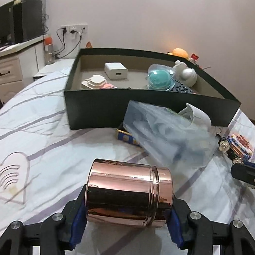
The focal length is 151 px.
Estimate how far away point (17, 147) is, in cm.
15.1
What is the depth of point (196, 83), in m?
0.312
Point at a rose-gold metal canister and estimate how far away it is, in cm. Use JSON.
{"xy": [130, 195], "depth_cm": 8.3}
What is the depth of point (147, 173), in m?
0.094
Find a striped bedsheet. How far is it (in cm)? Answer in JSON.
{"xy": [35, 134], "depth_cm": 17.0}
